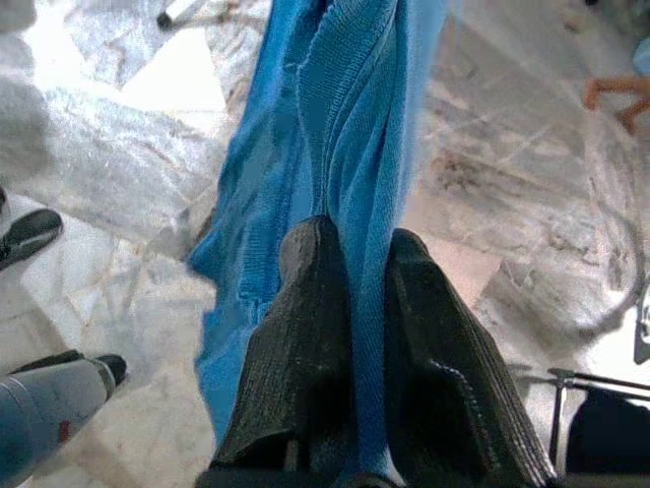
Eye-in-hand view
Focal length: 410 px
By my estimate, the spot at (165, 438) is 77 cm from the camera.
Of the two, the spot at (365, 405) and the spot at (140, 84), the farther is the spot at (140, 84).
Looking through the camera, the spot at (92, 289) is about 79 cm away.
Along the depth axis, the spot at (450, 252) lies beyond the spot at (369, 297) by 106 cm.
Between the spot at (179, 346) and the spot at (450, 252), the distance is 73 cm.
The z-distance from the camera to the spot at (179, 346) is 82 cm.
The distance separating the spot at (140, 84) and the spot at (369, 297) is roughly 102 cm.
